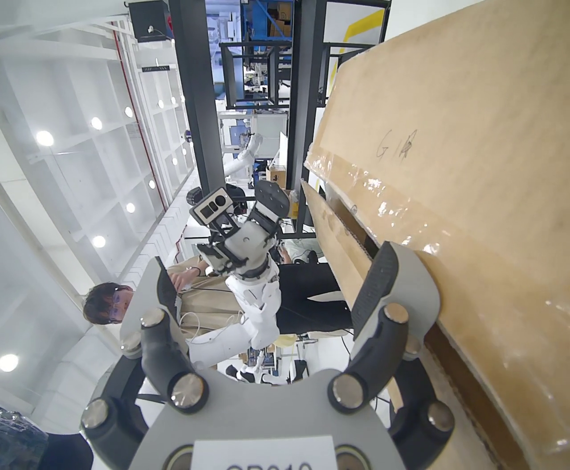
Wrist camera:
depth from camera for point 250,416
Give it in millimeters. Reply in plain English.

Point 250,416 is at a depth of 59 mm.

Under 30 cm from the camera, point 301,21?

No

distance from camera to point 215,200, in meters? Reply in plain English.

In camera coordinates, point 215,200 has a depth of 0.350 m.

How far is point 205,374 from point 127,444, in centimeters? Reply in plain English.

The Euclidean distance from point 205,374 to point 127,444 measures 2.8 cm.

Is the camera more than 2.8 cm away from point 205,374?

Yes

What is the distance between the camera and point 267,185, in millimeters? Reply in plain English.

The camera sees point 267,185 at a depth of 280 mm.

